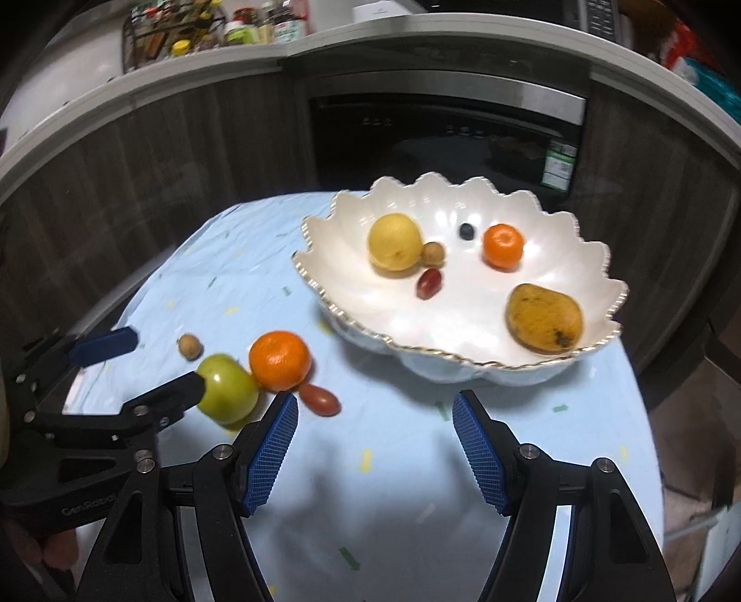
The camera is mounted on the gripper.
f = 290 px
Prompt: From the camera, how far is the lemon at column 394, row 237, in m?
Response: About 0.245 metres.

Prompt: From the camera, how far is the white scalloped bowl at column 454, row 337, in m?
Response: About 0.220 metres.

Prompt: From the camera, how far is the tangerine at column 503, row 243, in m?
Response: About 0.260 metres.

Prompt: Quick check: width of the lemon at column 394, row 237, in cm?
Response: About 5.0 centimetres.

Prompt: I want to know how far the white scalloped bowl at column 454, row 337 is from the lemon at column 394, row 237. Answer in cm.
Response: About 10.1 centimetres.

